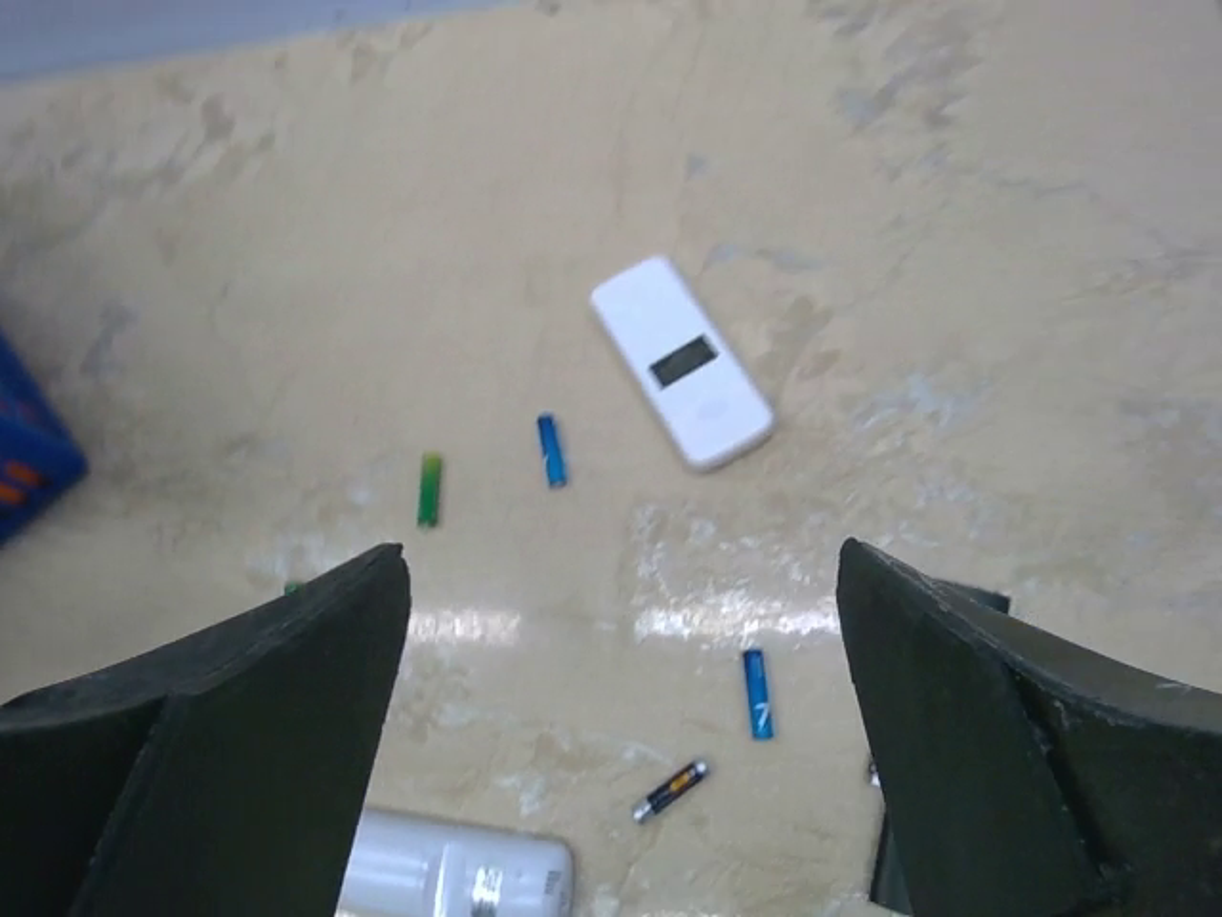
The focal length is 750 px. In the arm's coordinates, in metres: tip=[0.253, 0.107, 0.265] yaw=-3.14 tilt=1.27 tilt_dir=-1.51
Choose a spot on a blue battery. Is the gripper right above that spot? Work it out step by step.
Blue battery: at (753, 658)
Spot straight below the gripper: (713, 690)
Error right in the image: about 0.021 m
Error up in the image: about 0.014 m
Image right, in the arm's axes = (cos(yaw), sin(yaw)) = (cos(-3.14), sin(-3.14)) = (-1.000, -0.002)
Image up, in the arm's axes = (-sin(yaw), cos(yaw)) = (0.002, -1.000)
Move = error right * image right + error up * image up = 0.021 * (-1.000, -0.002) + 0.014 * (0.002, -1.000) = (-0.021, -0.014) m
Target = tip + move = (0.253, 0.107) + (-0.021, -0.014) = (0.232, 0.093) m
Distance to move = sqrt((-0.021)^2 + (-0.014)^2) = 0.025 m
Lined up (within 0.02 m)? 0.025 >= 0.02, so no
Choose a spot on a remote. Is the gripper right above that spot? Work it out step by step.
Remote: at (697, 386)
Spot straight below the gripper: (713, 690)
Error right in the image: about -0.001 m
Error up in the image: about 0.160 m
Image right, in the arm's axes = (cos(yaw), sin(yaw)) = (cos(-3.14), sin(-3.14)) = (-1.000, -0.002)
Image up, in the arm's axes = (-sin(yaw), cos(yaw)) = (0.002, -1.000)
Move = error right * image right + error up * image up = -0.001 * (-1.000, -0.002) + 0.160 * (0.002, -1.000) = (0.001, -0.160) m
Target = tip + move = (0.253, 0.107) + (0.001, -0.160) = (0.254, -0.053) m
Distance to move = sqrt(0.001^2 + (-0.160)^2) = 0.160 m
Lined up (within 0.02 m)? 0.160 >= 0.02, so no
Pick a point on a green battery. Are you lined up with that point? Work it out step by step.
Green battery: at (430, 463)
Spot straight below the gripper: (713, 690)
Error right in the image: about -0.159 m
Error up in the image: about 0.128 m
Image right, in the arm's axes = (cos(yaw), sin(yaw)) = (cos(-3.14), sin(-3.14)) = (-1.000, -0.002)
Image up, in the arm's axes = (-sin(yaw), cos(yaw)) = (0.002, -1.000)
Move = error right * image right + error up * image up = -0.159 * (-1.000, -0.002) + 0.128 * (0.002, -1.000) = (0.159, -0.128) m
Target = tip + move = (0.253, 0.107) + (0.159, -0.128) = (0.412, -0.021) m
Distance to move = sqrt(0.159^2 + (-0.128)^2) = 0.204 m
Lined up (within 0.02 m)? 0.204 >= 0.02, so no
